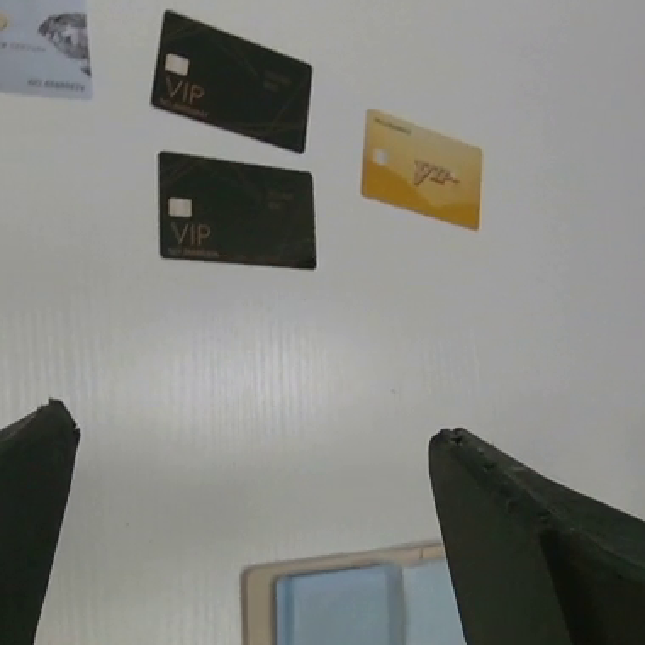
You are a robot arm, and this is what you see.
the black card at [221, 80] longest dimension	8 cm
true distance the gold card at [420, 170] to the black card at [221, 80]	13 cm
